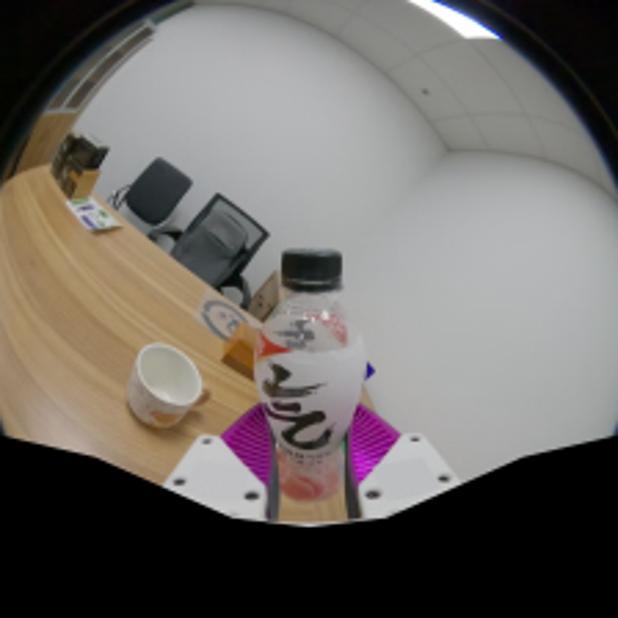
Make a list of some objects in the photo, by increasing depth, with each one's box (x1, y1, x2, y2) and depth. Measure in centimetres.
1. white mug: [127, 342, 210, 428], 29.0 cm
2. orange box: [221, 323, 257, 381], 46.9 cm
3. black mesh office chair: [108, 157, 193, 226], 113.8 cm
4. black mesh office chair: [149, 193, 270, 309], 114.1 cm
5. cardboard box: [248, 270, 284, 320], 122.4 cm

